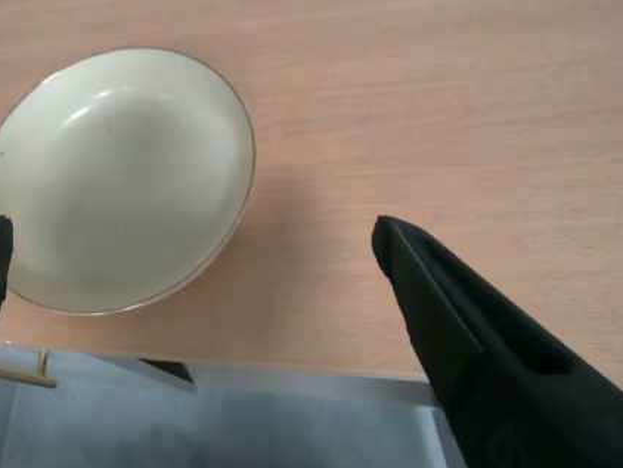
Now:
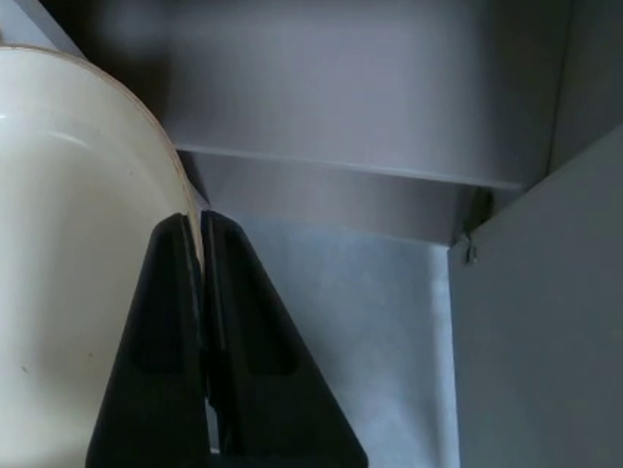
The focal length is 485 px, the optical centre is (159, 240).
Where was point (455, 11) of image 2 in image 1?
hidden
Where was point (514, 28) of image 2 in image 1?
hidden
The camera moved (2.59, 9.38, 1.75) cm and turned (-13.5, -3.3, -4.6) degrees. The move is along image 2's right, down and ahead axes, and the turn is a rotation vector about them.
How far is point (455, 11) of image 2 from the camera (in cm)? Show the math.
Same point in image 1: hidden, so can't triangulate
Estimated depth ≈ 52.6 cm
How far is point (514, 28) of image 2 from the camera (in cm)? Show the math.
Same point in image 1: hidden, so can't triangulate
Estimated depth ≈ 50.1 cm
